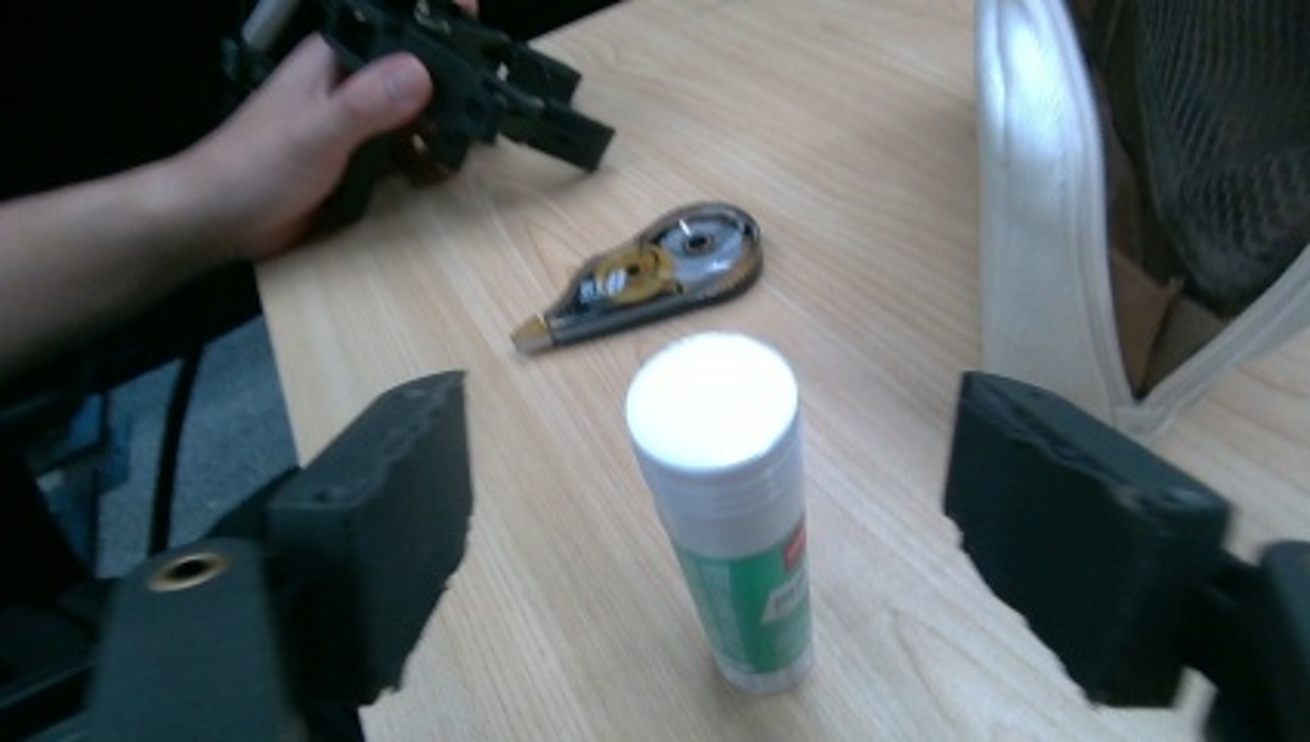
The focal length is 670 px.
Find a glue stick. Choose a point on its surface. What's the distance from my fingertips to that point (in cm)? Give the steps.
Where the fingertips would meet: pixel (706, 409), depth ≈ 11.2 cm
Glue stick: pixel (712, 394), depth ≈ 9.9 cm
Forward = object depth - fingertip depth = 9.9 - 11.2 = -1.3 cm
Right of the fingertips ≈ 0.0 cm
Down from the fingertips ≈ -0.3 cm
Straight-line distance = √(forward² + right² + down²) = √((-1.3)² + 0.0² + (-0.3)²) = 1.3 cm
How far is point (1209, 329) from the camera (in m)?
0.144
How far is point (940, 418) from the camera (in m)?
0.201
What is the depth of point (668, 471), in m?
0.094
